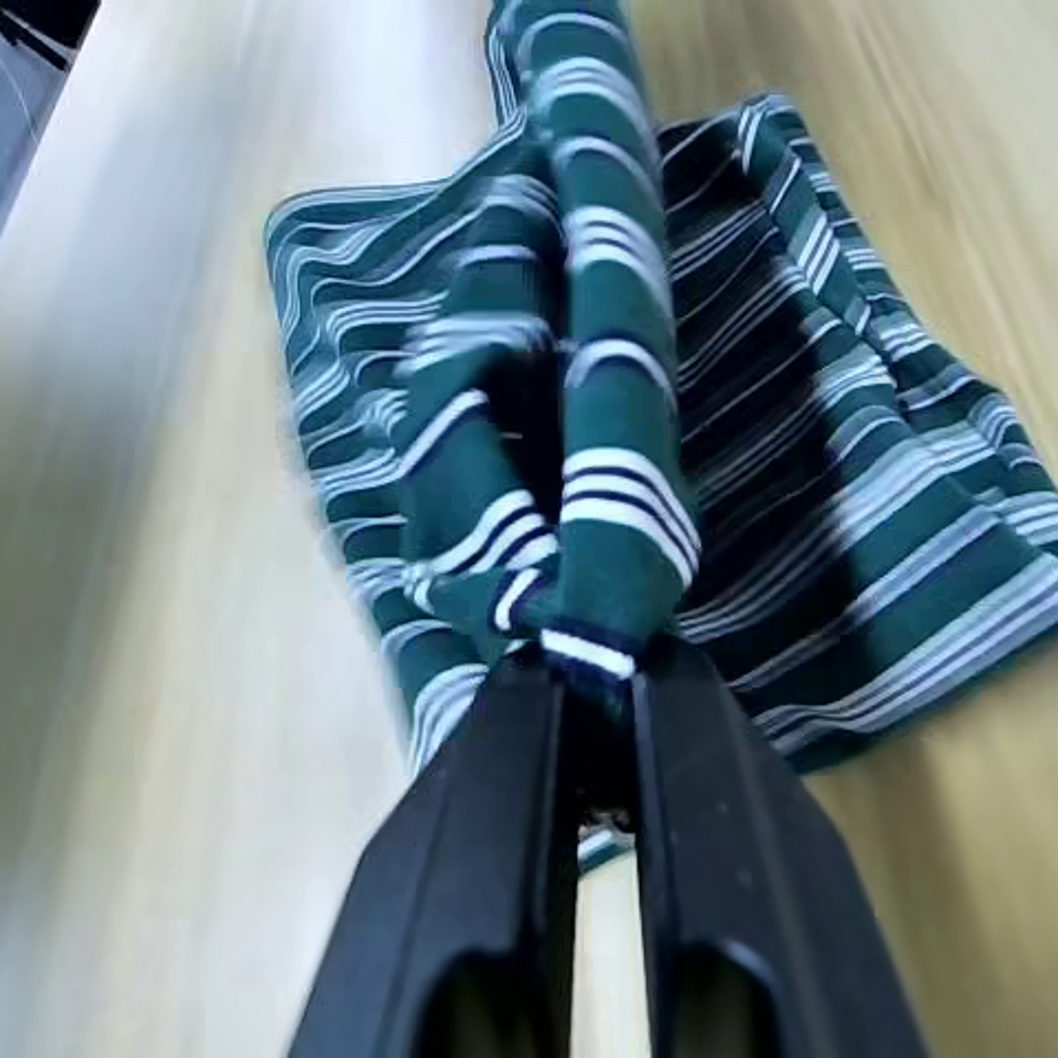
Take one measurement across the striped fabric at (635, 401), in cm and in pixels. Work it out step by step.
Real span ≈ 16.8 cm
Endpoints: (348, 572), (879, 256)
Apparent span = sqrt((879 - 348)^2 + (572 - 256)^2) = 618 px
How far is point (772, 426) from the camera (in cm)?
16.5
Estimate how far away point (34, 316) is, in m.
0.270
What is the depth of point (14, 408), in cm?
25.0
